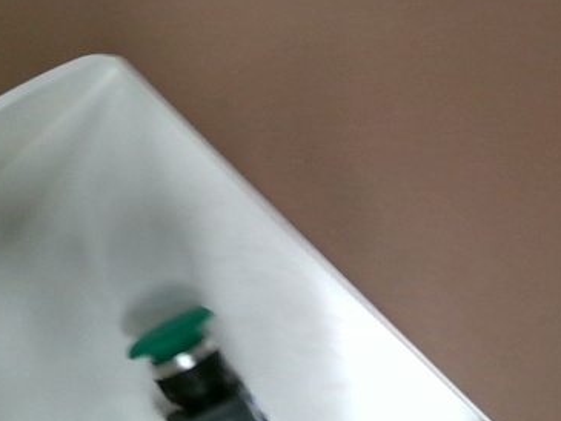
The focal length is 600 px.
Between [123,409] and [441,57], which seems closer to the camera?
[123,409]

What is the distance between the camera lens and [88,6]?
36.1cm

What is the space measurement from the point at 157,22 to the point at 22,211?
14.0cm

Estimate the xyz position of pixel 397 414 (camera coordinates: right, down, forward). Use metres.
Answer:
(0.063, 0.109, 0.310)

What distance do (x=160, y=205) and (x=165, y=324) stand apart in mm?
59

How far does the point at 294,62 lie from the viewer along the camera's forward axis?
36.2 cm

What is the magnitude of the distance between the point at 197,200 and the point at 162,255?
1.28 inches

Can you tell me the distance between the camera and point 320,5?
36.5 cm

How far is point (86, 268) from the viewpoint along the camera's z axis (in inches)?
11.82

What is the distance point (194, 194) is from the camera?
30.2 centimetres

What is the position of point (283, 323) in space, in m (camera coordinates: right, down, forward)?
(0.002, 0.058, 0.308)

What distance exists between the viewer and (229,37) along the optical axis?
36.2 cm

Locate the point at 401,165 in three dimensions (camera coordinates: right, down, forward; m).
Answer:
(0.075, -0.028, 0.360)

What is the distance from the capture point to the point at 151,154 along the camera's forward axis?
29.7 cm

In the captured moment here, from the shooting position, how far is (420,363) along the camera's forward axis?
0.314 metres

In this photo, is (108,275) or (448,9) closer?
(108,275)

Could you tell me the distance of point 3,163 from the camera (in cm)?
27.9

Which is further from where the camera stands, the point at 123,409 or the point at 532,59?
the point at 532,59

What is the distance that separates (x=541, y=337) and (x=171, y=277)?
22.8cm

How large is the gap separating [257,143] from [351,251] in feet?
0.278

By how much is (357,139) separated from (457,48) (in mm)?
86
